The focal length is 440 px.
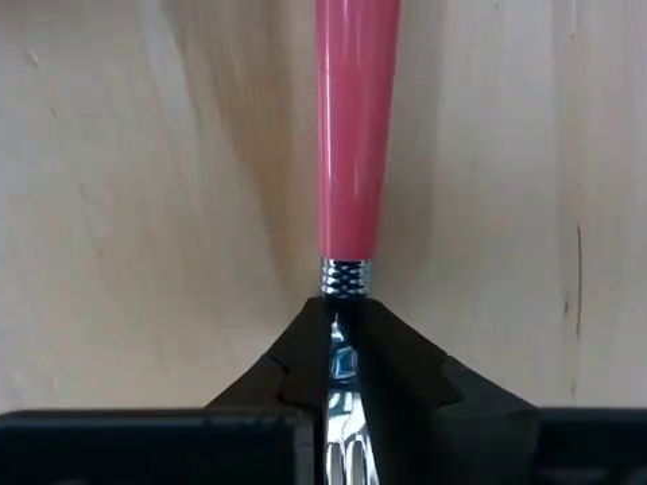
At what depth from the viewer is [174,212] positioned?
0.098 m

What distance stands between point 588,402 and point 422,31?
0.392ft

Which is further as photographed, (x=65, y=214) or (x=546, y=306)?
(x=546, y=306)

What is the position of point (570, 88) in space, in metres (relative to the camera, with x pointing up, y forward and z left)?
(0.036, 0.103, -0.058)

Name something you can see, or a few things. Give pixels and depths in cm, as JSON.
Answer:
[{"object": "fork", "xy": [355, 162], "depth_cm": 9.1}]

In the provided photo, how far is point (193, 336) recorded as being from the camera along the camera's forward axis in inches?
4.24

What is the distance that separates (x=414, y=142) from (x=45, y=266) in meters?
0.089

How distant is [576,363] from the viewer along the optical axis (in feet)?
0.425

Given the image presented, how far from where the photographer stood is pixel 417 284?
113mm

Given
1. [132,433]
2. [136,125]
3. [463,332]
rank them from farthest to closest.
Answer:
[463,332]
[136,125]
[132,433]

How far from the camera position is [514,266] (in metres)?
0.116

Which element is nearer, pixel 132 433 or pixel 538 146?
pixel 132 433

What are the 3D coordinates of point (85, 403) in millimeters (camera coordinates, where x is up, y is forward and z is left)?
(-41, 109, 61)

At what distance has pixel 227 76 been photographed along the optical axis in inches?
3.57

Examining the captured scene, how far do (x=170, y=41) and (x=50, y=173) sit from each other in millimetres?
38

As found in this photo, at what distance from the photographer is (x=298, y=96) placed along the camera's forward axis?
9.4cm

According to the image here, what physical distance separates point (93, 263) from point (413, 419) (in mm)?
77

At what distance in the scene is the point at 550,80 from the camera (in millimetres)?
102
